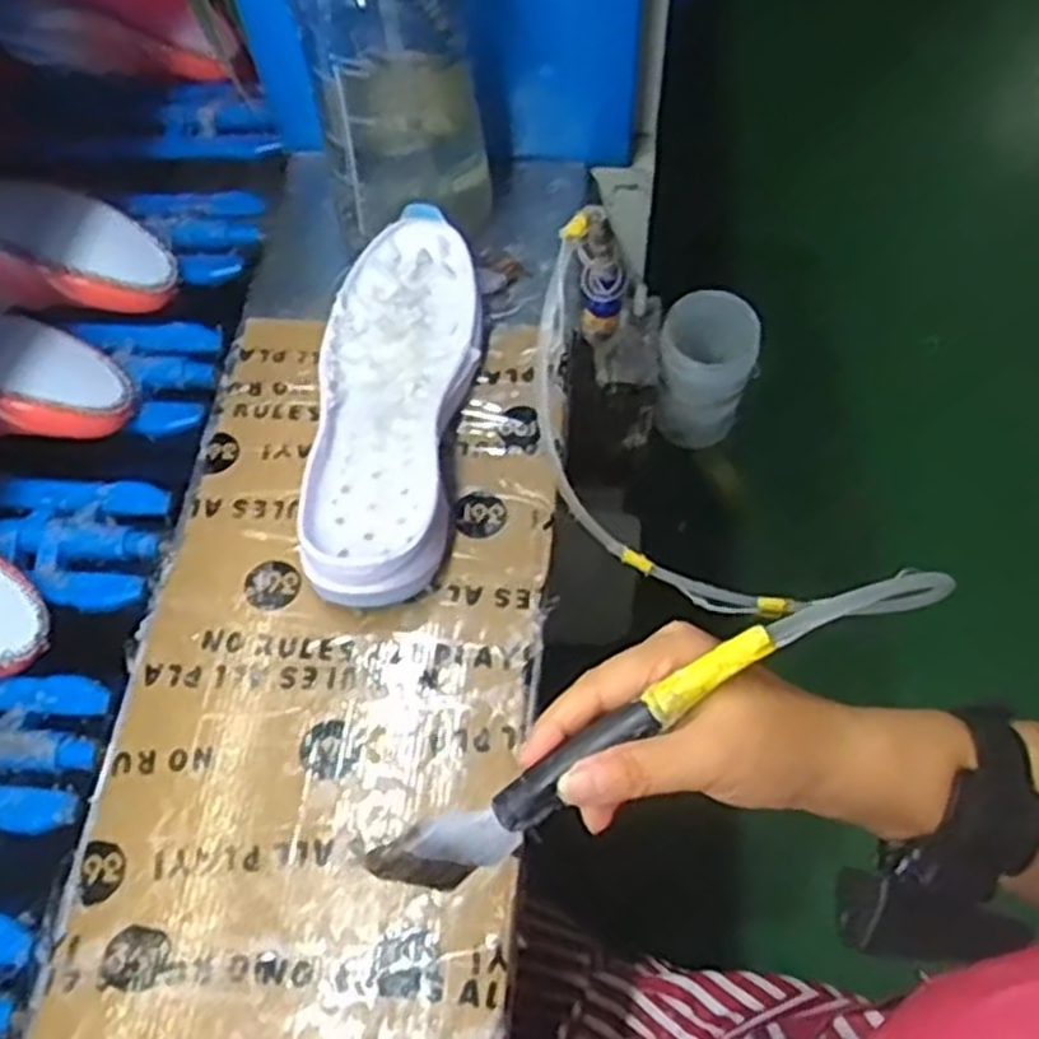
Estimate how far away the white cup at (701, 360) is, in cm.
77.3
